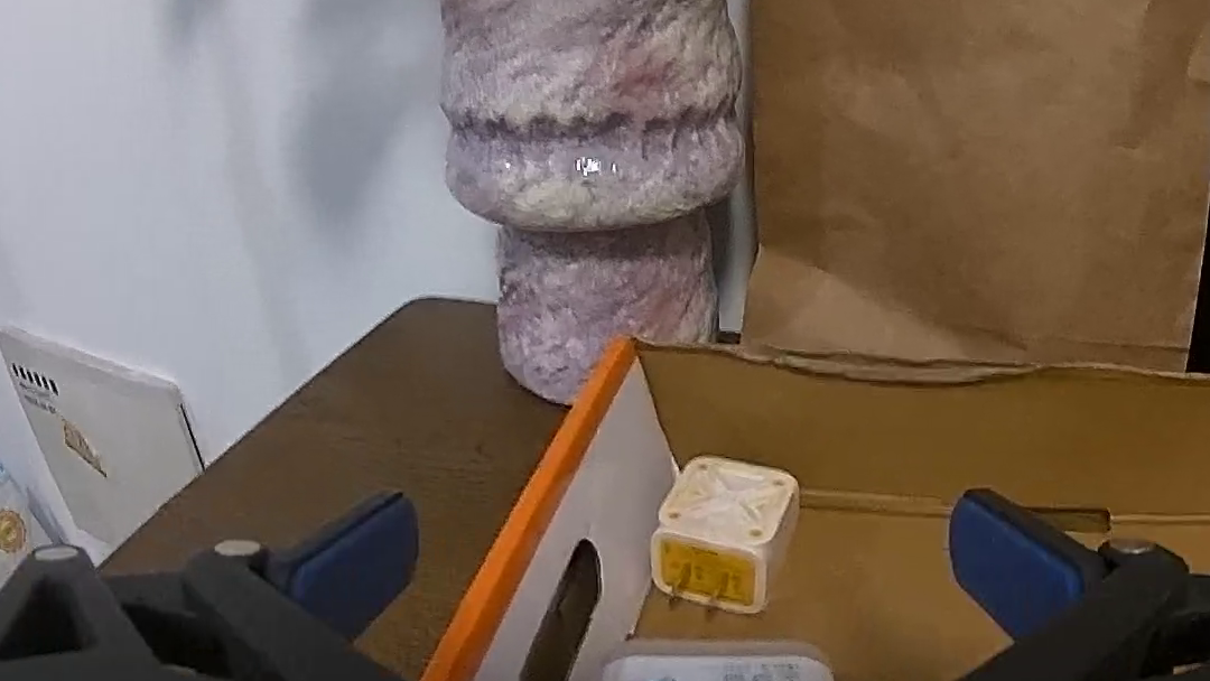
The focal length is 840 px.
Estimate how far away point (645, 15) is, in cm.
30.3
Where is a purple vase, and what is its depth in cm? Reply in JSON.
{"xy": [585, 127], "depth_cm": 31.3}
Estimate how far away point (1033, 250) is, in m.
0.324
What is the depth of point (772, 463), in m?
0.311
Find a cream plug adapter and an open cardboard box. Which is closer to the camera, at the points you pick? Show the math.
Cream plug adapter: at (725, 535), depth ≈ 25.7 cm
Open cardboard box: at (915, 429), depth ≈ 29.6 cm
Depths: 25.7 < 29.6
Closer to the camera: cream plug adapter
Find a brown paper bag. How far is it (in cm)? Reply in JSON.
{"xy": [983, 82], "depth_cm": 31.5}
